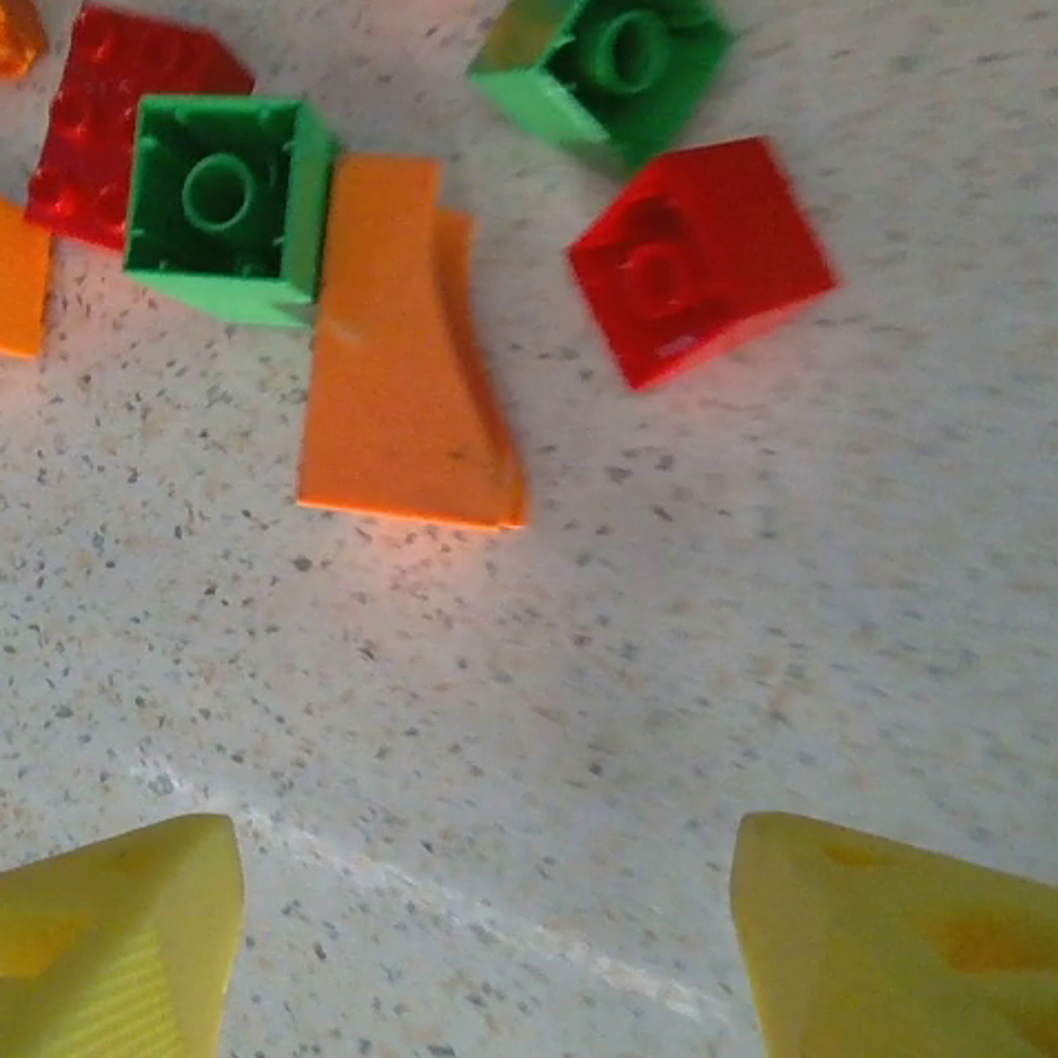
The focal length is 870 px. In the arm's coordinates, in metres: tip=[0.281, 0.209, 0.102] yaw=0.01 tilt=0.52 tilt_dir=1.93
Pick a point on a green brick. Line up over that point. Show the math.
Green brick: pixel (234, 171)
Spot straight below the gripper: (566, 711)
Gap right in the image ~ -0.052 m
Gap up in the image ~ 0.100 m
Image right, in the arm's axes = (cos(yaw), sin(yaw)) = (cos(0.01), sin(0.01)) = (1.000, 0.010)
Image up, in the arm's axes = (-sin(yaw), cos(yaw)) = (-0.010, 1.000)
Move = gap right * image right + gap up * image up = -0.052 * (1.000, 0.010) + 0.100 * (-0.010, 1.000) = (-0.053, 0.099) m
Target = tip + move = (0.281, 0.209) + (-0.053, 0.099) = (0.228, 0.308) m
Distance to move = sqrt((-0.053)**2 + 0.099**2) = 0.112 m
Lined up to begin with (within 0.02 m)? 0.112 >= 0.02, so no
